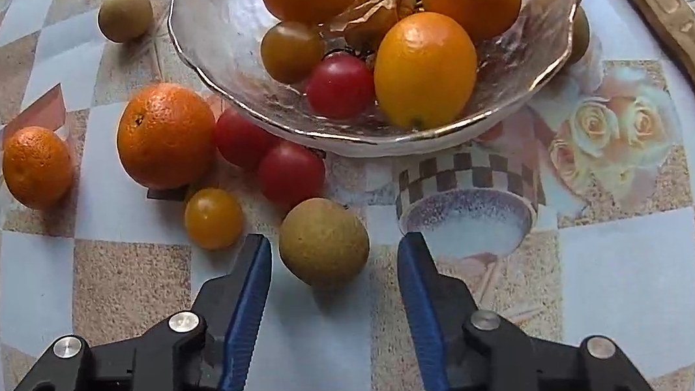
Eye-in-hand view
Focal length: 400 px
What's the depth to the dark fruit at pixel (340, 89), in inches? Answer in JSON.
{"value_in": 4.9}
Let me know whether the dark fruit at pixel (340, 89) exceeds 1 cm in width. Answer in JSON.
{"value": true}
